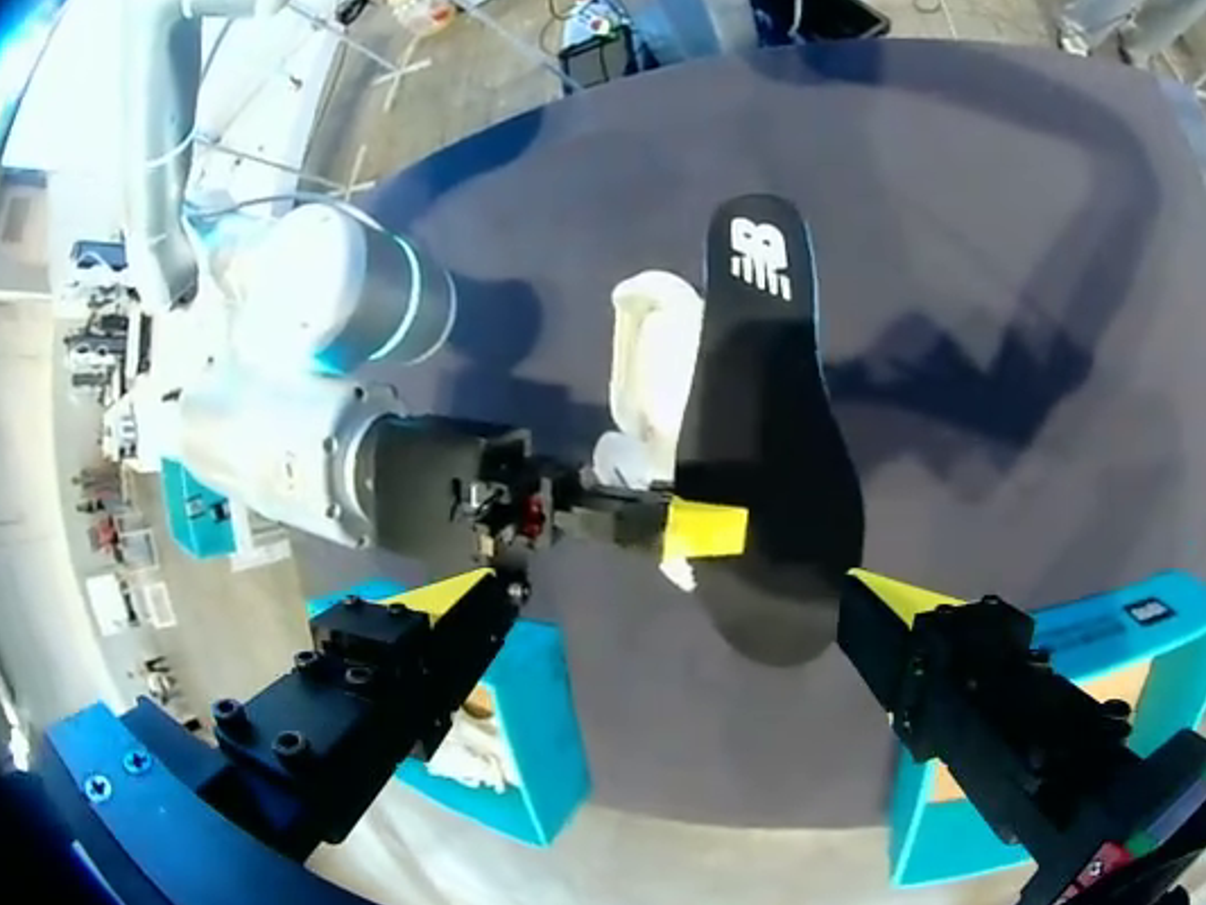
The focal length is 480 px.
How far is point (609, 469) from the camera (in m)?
0.33
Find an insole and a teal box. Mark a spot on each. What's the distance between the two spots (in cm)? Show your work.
Insole: pixel (759, 449), depth ≈ 21.5 cm
Teal box: pixel (528, 682), depth ≈ 44.1 cm
Difference in the image plane ≈ 34.9 cm
Depth difference = 44.1 - 21.5 = 22.6 cm
Total distance = √(difference in the image plane² + depth difference²) = √(34.9² + 22.6²) = 41.6 cm
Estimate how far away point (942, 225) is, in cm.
39.0
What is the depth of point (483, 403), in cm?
54.1
